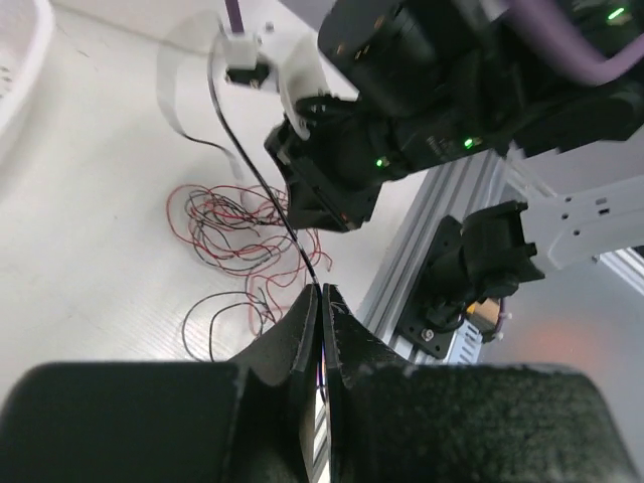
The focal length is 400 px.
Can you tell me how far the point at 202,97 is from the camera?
482 millimetres

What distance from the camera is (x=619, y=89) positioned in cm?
17.2

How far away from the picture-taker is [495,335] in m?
0.51

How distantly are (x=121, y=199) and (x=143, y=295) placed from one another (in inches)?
4.07

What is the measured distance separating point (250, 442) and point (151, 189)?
16.35 inches

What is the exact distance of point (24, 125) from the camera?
1.270 feet

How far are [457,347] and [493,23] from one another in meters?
0.39

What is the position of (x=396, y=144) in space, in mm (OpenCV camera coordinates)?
(55, -69, 251)

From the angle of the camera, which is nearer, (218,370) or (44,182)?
(218,370)

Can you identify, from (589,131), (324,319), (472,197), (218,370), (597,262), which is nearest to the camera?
(218,370)

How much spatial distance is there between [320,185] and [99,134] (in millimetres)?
270

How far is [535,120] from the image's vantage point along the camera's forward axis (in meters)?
0.20

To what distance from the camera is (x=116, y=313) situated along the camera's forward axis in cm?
35.4

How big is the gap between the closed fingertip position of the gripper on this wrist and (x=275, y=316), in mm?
264

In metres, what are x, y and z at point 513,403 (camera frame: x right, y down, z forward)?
(0.016, 0.012, 0.030)

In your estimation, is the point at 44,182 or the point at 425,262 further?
the point at 425,262

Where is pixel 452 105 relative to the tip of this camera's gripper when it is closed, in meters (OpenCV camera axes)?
(0.078, -0.096, 0.058)

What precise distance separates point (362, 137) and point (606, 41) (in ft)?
0.45

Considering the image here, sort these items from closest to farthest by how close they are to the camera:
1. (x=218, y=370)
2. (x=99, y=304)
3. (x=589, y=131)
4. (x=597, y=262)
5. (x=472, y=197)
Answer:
(x=218, y=370) → (x=589, y=131) → (x=99, y=304) → (x=472, y=197) → (x=597, y=262)

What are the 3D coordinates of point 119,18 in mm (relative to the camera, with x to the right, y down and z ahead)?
(-226, -277, 461)

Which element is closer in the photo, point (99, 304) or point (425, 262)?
point (99, 304)

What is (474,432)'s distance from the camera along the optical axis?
2.9cm

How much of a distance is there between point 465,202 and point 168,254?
435 millimetres

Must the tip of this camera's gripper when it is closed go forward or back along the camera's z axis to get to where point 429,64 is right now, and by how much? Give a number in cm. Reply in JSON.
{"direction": "forward", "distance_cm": 4.1}

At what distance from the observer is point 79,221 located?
0.37 meters

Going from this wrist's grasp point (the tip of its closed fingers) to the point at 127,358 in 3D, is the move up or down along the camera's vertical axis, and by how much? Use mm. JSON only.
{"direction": "down", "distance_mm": 77}

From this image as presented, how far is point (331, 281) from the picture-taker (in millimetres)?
446
